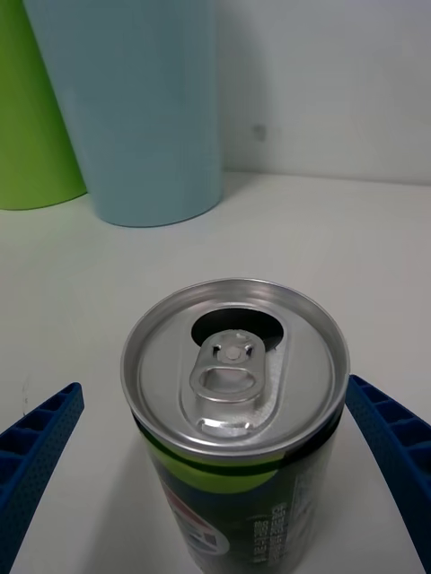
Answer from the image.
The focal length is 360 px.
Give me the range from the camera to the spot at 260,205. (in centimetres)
About 36.6 centimetres
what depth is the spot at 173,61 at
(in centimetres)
About 27.2 centimetres
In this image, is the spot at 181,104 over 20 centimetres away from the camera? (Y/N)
Y
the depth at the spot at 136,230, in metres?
About 0.346 metres
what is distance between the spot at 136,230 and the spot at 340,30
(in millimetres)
About 271 millimetres
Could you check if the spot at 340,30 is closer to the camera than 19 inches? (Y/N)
Y
